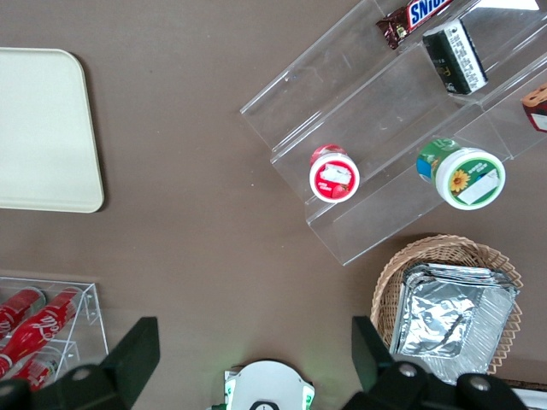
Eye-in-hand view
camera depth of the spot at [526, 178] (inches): 20.3
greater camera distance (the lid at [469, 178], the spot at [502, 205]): spot at [502, 205]
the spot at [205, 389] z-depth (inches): 28.6
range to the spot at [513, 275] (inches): 20.1
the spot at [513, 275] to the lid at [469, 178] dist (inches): 12.7
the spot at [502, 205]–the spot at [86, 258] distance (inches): 29.5
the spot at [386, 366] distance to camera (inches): 3.9
